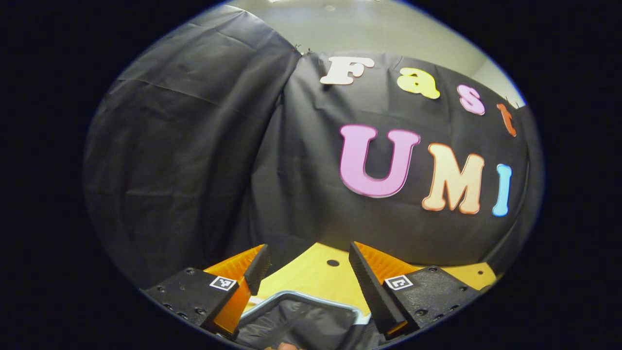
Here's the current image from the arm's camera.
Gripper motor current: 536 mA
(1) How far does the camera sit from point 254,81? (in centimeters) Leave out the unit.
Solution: 55.6
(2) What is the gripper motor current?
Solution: The gripper motor current is 536 mA.
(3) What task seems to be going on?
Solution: The gripper is held open near a yellow surface and a dark item with a pale blue edge, but the exact task isn't clear.
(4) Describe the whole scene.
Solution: A wide-angle view shows an open gripper with black and orange fingers over a yellow surface, with a dark, pale-blue-edged item between them. Behind it hangs black material decorated with large colourful letters.
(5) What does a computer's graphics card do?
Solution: A graphics card processes and produces the images shown on a computer's display.
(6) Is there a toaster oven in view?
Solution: No, there is no toaster oven in view.
